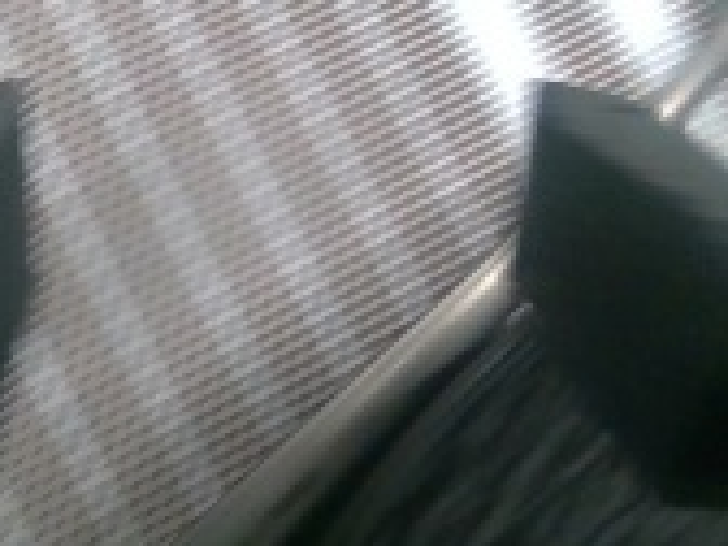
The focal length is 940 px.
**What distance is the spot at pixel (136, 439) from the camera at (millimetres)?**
126 millimetres

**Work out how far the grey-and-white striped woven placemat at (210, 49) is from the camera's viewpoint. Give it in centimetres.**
13.4 centimetres

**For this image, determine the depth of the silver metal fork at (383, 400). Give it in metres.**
0.133 metres

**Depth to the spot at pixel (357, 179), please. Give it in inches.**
5.4 inches

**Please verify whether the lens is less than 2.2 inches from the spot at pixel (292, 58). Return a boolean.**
False

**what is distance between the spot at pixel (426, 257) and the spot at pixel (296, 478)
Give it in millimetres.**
37 millimetres

